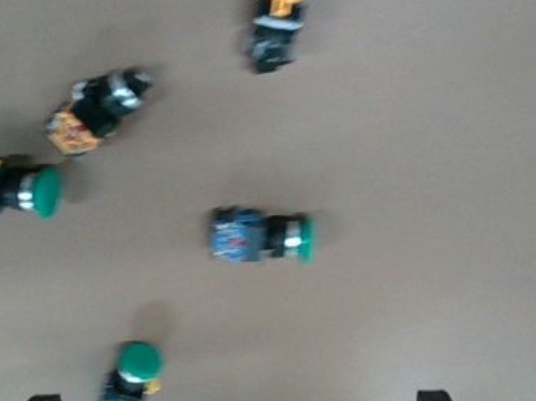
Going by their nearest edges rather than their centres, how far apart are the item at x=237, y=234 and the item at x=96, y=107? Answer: 3.9 inches
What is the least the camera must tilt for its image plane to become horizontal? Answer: 30°
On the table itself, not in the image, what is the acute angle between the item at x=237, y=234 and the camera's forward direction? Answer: 86°
